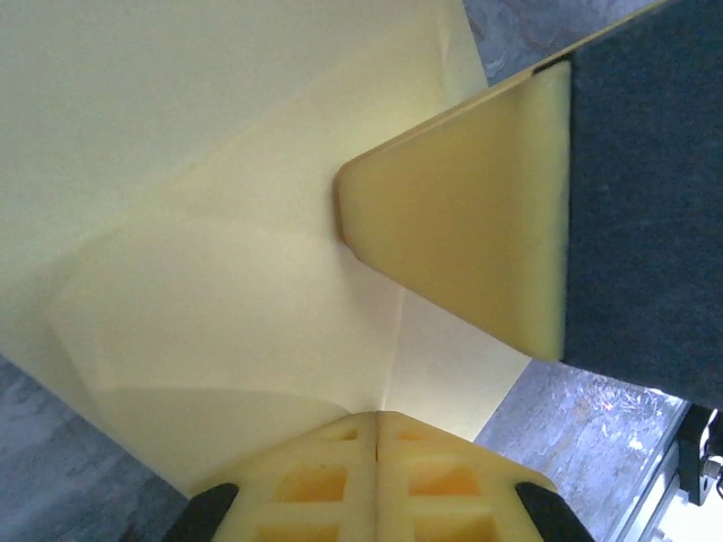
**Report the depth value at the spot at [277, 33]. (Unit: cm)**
6.7 centimetres

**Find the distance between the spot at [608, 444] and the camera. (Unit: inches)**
7.1 inches

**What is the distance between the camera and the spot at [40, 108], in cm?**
5.1 centimetres

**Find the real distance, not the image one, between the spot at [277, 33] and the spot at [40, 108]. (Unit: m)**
0.034 metres

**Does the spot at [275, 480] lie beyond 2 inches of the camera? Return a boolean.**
True

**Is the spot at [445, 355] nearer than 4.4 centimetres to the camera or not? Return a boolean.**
False

